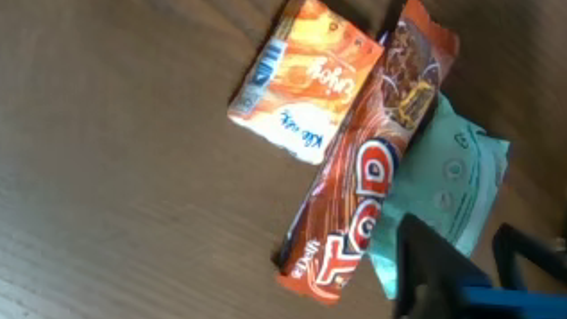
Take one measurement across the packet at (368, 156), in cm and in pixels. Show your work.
Physical size ~ 17.0 cm
Edge pixels: (302, 293), (434, 22)
Apparent size = sqrt((434 - 302)**2 + (293 - 22)**2) = 301 px
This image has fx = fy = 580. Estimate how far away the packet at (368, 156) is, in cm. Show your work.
Distance = focal length * physical size / apparent size = 580 * 17.0 / 301 = 32.8 cm
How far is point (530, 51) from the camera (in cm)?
36.9
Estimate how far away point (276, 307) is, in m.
0.36
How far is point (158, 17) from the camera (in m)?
0.29
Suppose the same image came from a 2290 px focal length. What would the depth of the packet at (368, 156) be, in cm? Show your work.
Distance = focal length * physical size / apparent size = 2290 * 17.0 / 301 = 129.3 cm
